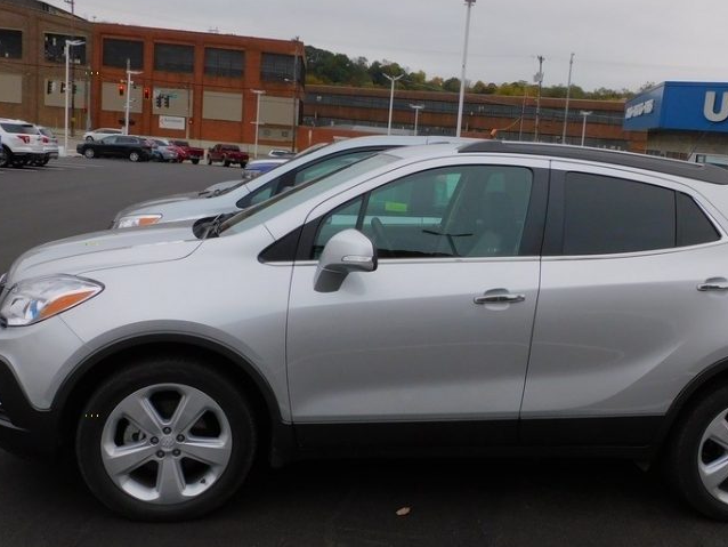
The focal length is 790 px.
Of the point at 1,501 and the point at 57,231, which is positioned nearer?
the point at 1,501

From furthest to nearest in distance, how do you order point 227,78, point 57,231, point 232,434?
point 227,78 → point 57,231 → point 232,434

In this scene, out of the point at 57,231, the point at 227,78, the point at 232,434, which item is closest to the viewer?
the point at 232,434

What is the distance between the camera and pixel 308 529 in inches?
143

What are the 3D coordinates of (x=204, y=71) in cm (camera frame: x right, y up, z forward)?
(-1597, 2035, 8029)

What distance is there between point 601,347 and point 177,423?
1.95 meters

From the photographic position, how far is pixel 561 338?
3.61m

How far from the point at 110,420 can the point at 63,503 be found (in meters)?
0.60

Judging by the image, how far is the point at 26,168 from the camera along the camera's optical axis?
103 feet

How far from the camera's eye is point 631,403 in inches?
146

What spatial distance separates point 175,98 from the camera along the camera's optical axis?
8052cm

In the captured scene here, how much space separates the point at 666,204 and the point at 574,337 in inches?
33.8

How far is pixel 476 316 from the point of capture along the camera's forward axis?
11.6ft

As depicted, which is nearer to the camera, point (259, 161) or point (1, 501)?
point (1, 501)

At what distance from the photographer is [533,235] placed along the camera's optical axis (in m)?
3.71

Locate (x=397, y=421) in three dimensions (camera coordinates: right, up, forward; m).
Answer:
(0.15, -0.67, 3.61)

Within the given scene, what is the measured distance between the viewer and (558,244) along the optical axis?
3.70 meters

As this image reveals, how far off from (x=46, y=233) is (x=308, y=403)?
1028 cm

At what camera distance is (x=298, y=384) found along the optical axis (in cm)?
353

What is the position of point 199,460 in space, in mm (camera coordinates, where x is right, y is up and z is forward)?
(-732, -834, 3603)

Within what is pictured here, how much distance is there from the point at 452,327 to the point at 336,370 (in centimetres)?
55

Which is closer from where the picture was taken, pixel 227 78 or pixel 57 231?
pixel 57 231

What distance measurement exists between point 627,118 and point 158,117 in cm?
5872
